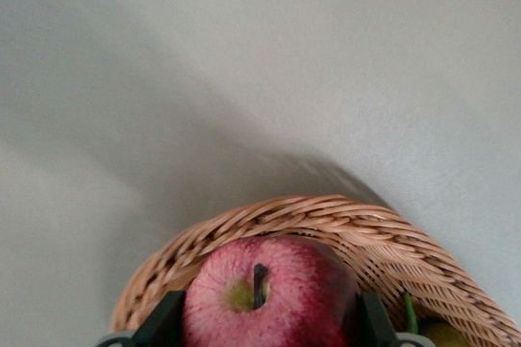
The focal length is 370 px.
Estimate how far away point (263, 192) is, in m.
0.269
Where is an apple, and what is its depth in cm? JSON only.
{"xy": [274, 295], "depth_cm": 13.2}
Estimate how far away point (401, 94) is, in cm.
25.8
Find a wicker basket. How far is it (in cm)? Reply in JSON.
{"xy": [388, 244], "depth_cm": 22.5}
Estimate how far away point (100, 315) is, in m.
0.285
